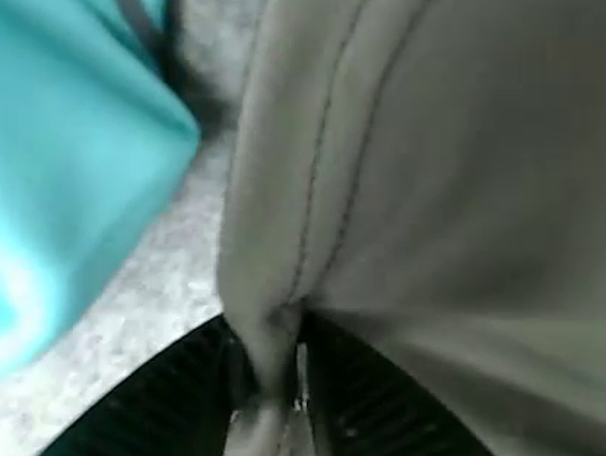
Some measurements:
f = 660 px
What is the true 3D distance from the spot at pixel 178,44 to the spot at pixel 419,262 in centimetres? 6.0 cm
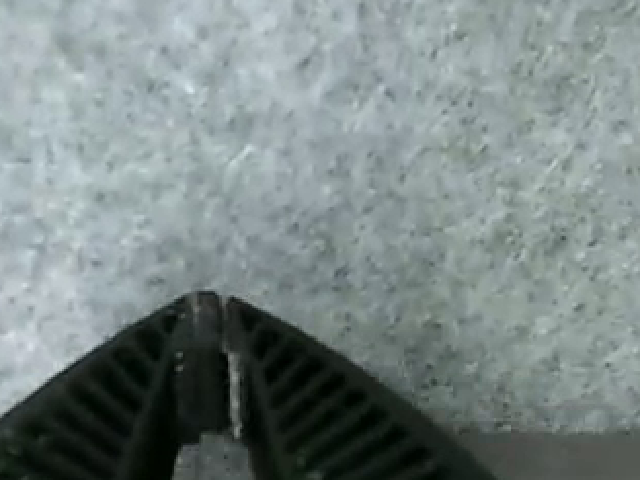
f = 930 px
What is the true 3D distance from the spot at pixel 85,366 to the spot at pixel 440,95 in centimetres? 5.8 cm
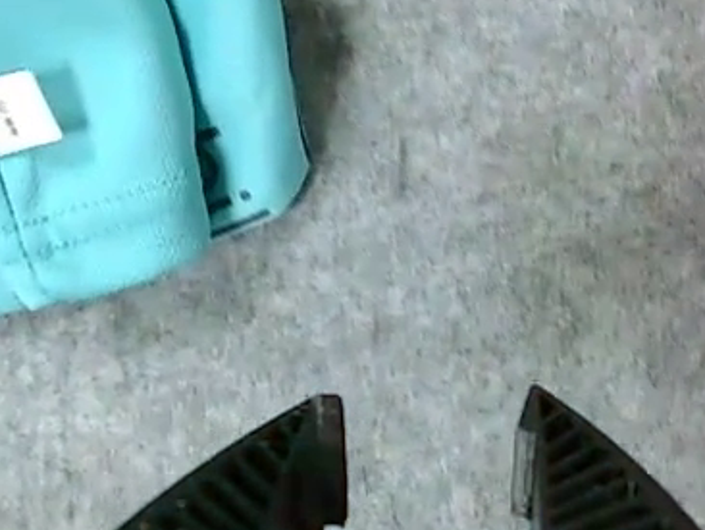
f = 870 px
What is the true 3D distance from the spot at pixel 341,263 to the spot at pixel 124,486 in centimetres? 7.7 cm
